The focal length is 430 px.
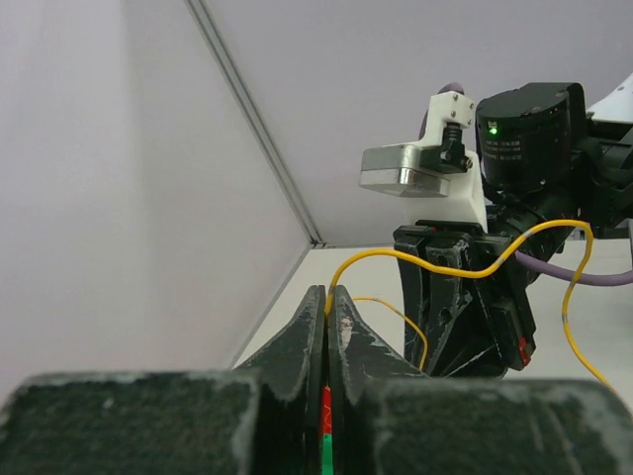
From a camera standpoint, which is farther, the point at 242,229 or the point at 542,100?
the point at 242,229

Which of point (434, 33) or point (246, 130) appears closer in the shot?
point (434, 33)

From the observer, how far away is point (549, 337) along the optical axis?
0.649 m

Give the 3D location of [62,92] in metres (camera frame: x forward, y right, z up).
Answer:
(0.668, -0.390, 0.223)

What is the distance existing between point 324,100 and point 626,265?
25.48 inches

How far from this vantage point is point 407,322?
27.5cm

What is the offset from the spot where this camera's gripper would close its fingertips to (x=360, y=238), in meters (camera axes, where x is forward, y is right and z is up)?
(0.986, 0.114, 0.015)

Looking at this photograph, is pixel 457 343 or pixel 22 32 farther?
pixel 22 32

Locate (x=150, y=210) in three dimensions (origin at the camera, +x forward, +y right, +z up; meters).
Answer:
(0.792, -0.302, 0.050)

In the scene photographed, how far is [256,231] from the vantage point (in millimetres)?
1024

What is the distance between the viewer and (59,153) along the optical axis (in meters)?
0.665

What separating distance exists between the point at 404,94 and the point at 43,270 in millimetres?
690

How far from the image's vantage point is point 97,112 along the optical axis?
2.341ft

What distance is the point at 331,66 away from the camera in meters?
0.860

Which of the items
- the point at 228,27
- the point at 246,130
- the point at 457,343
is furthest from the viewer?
the point at 246,130

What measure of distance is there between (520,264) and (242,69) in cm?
85.4

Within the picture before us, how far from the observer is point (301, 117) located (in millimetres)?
968

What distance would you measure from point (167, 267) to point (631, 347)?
2.524 feet

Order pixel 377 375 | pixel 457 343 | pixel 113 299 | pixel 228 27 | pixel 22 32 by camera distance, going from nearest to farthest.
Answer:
pixel 377 375
pixel 457 343
pixel 22 32
pixel 113 299
pixel 228 27

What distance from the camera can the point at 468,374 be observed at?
0.262 metres

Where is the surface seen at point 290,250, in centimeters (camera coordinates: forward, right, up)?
(112.5, -6.8, -3.5)

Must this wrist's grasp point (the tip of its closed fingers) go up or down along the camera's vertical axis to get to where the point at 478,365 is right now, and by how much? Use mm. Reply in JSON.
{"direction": "down", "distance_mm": 61}

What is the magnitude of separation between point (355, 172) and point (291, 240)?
10.12 inches

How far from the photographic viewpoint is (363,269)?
0.974 metres

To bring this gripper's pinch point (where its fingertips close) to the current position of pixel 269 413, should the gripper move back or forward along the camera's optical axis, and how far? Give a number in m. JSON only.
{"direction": "back", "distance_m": 0.110}

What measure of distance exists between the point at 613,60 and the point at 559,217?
1.783 feet

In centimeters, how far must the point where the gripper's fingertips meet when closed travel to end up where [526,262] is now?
15.7
